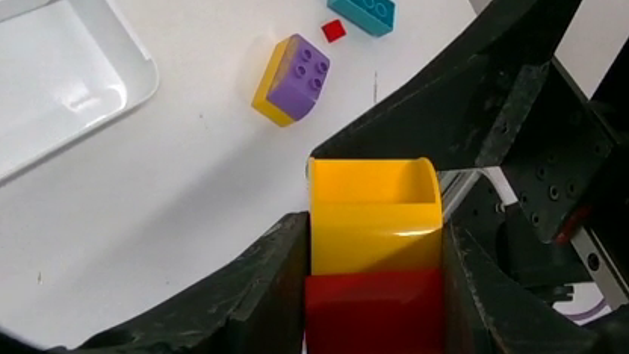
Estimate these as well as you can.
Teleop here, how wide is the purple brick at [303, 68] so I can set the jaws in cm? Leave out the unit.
3.6
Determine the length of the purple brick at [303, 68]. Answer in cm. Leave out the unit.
5.5
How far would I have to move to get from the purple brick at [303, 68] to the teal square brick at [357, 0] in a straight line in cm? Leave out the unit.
12.4
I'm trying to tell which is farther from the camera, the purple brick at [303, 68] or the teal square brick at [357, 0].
teal square brick
